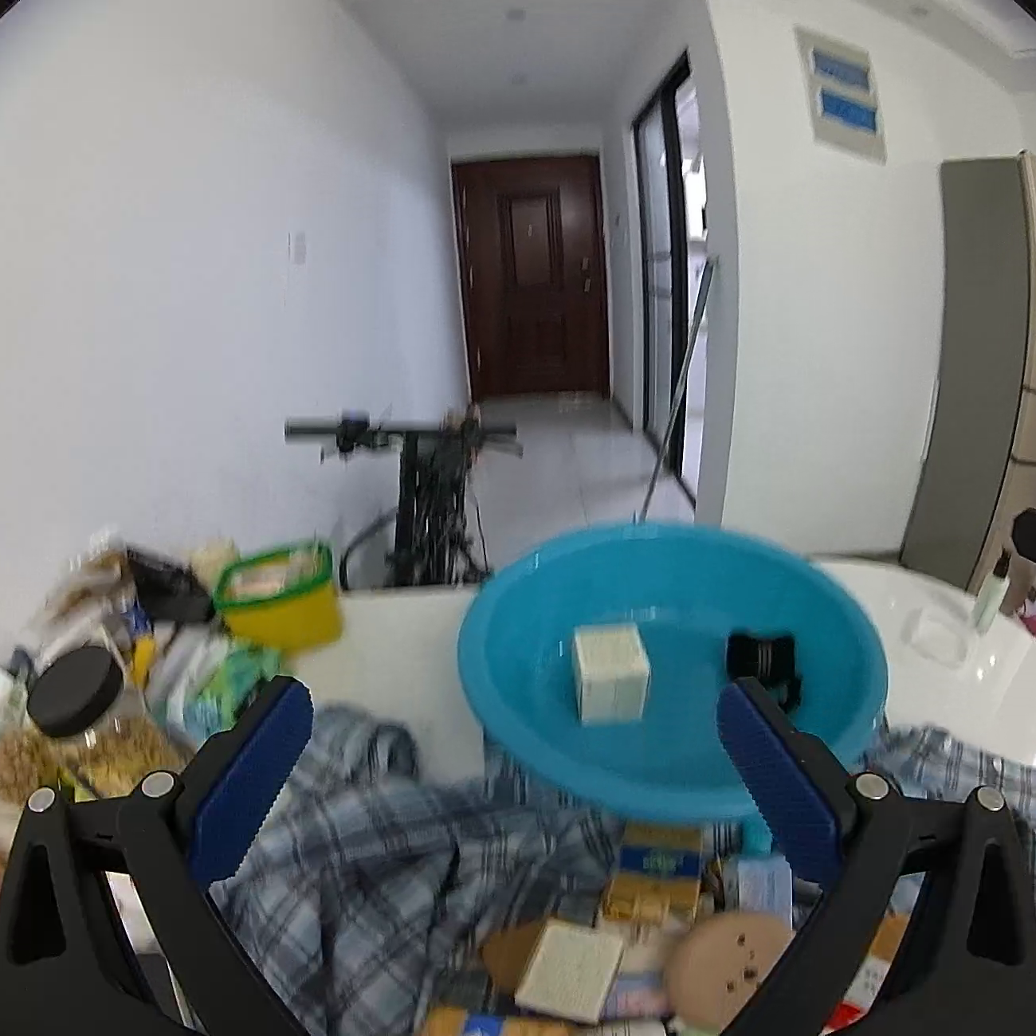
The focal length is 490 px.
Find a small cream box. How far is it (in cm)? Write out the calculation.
Location: (610, 663)
Edges: (575, 676), (650, 671)
Apparent size = sqrt((650 - 575)^2 + (676 - 671)^2) = 75 px
Real size ≈ 6.0 cm
Distance = focal length * real size / apparent size = 490 * 6.0 / 75 = 39.2 cm
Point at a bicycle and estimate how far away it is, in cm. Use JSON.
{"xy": [425, 465], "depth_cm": 91.7}
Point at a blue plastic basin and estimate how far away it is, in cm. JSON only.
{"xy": [690, 584], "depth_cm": 48.4}
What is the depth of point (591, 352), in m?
3.94
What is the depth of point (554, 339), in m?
3.90
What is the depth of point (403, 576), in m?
0.99
